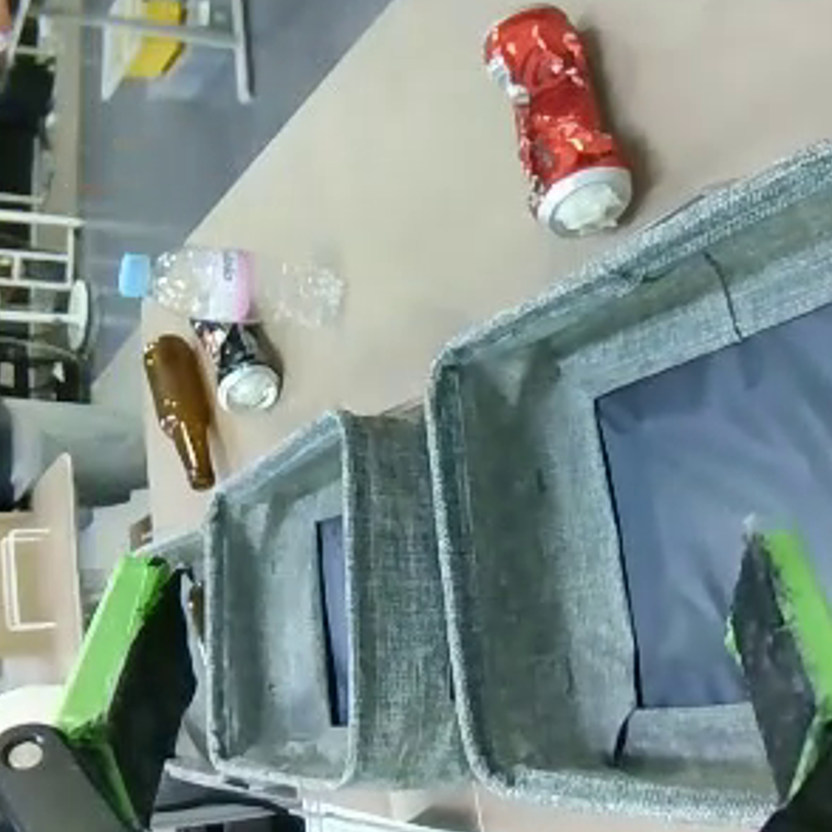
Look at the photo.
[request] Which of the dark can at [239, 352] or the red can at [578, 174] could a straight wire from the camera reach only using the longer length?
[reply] The dark can
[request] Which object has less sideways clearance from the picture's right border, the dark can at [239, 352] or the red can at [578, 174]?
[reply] The red can
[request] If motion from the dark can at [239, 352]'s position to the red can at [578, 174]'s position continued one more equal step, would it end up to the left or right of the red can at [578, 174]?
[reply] Right
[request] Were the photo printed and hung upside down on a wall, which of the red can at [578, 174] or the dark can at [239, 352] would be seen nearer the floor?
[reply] The red can
